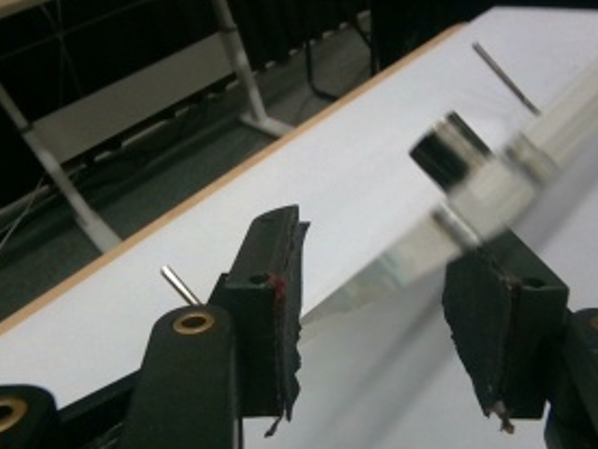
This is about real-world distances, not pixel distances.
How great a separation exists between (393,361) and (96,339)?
197mm

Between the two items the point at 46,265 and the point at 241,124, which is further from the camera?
the point at 241,124

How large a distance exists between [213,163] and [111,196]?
0.402m

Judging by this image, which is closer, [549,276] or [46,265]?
[549,276]

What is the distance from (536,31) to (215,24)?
177.5 cm

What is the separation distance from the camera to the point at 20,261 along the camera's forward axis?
1639 millimetres

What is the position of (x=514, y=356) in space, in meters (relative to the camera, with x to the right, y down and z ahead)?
(0.035, 0.021, 0.073)

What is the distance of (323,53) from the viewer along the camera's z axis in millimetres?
2493

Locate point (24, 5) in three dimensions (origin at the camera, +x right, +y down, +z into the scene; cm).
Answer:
(-53.3, -42.8, 96.1)

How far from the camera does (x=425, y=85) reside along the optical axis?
479 mm

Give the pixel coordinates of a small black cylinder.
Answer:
[447,152]

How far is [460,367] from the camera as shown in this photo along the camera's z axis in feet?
0.760

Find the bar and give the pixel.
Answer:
(566, 111)

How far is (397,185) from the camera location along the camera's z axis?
36.2cm

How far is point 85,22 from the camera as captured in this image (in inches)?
67.80

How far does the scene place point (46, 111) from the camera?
68.34 inches

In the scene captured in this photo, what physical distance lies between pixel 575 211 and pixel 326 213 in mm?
171

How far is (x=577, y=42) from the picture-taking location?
1.547ft

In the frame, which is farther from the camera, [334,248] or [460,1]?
[460,1]
